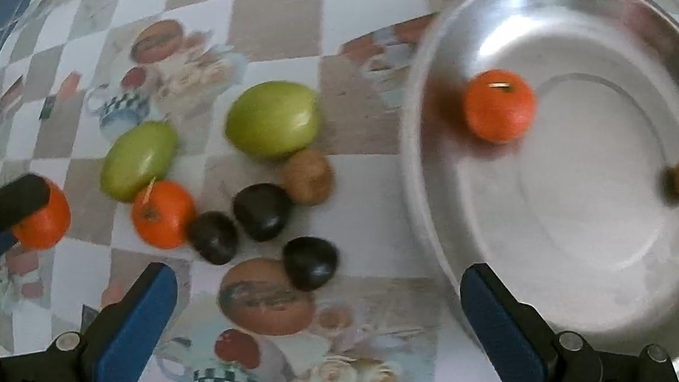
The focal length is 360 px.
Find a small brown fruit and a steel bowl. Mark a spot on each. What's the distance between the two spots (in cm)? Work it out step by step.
Small brown fruit: at (306, 174), depth: about 16.0 cm
Steel bowl: at (574, 211), depth: about 14.5 cm
Difference across the image: about 13.6 cm
Depth difference = 16.0 - 14.5 = 1.5 cm
Total distance = sqrt(difference across the image^2 + depth difference^2) = sqrt(13.6^2 + 1.5^2) = 13.7 cm
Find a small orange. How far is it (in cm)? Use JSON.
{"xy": [499, 104], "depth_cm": 14.2}
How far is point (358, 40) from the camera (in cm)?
19.8
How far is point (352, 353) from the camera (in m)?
0.152
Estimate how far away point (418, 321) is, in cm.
15.0
